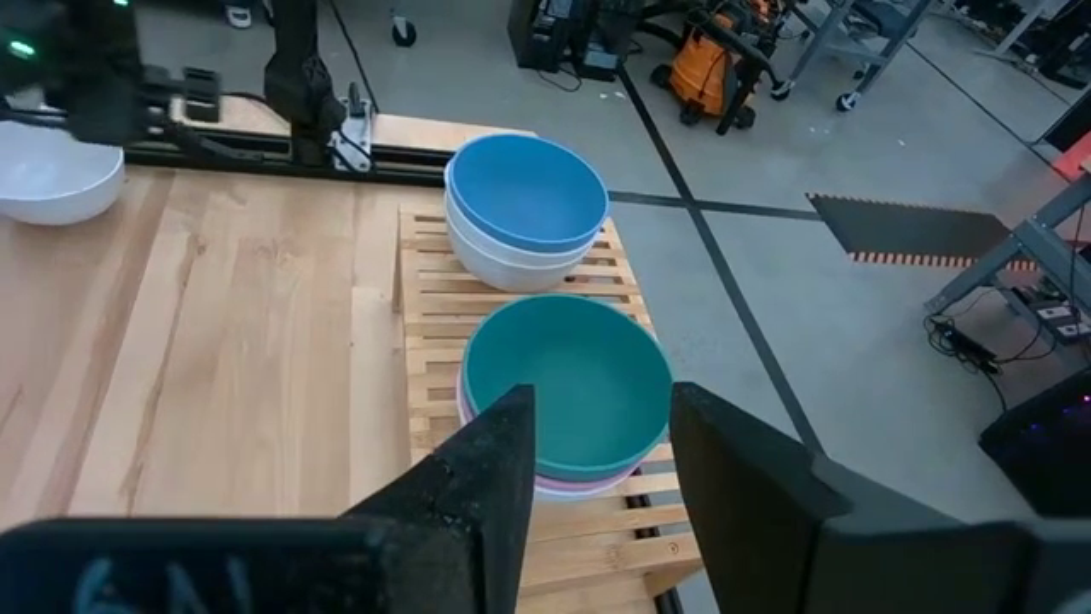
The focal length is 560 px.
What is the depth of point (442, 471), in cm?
6.9
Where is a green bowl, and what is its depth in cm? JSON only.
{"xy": [554, 341], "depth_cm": 43.8}
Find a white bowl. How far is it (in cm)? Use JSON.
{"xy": [62, 173], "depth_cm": 67.0}
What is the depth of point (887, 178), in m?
3.243
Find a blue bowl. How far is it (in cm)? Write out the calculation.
Location: (529, 190)
Opposite edges: (452, 168), (604, 218)
Apparent size = √((604 - 452)² + (218 - 168)²) = 160 px
Physical size ≈ 14.3 cm
Distance = focal length · physical size / apparent size = 560 · 14.3 / 160 = 50.0 cm
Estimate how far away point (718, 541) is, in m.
0.084
